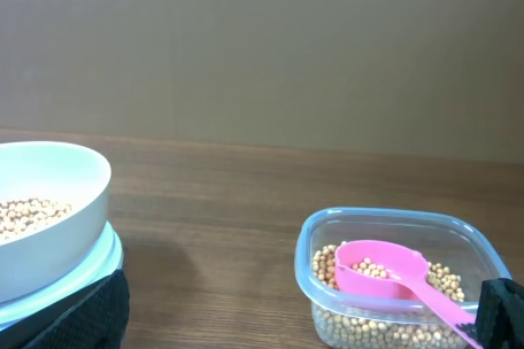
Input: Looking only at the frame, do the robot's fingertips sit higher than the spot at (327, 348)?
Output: yes
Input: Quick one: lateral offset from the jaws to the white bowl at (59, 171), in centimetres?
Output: 24.3 cm left
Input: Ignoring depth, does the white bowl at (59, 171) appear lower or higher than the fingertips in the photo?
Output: higher
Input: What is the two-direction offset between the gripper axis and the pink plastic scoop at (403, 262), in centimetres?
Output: 7.9 cm right / 14.1 cm down
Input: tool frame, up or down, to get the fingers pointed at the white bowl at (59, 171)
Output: down
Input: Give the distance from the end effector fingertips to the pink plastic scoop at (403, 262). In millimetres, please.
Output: 243 mm
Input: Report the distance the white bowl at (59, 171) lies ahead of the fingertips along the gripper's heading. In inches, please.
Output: 9.6 in
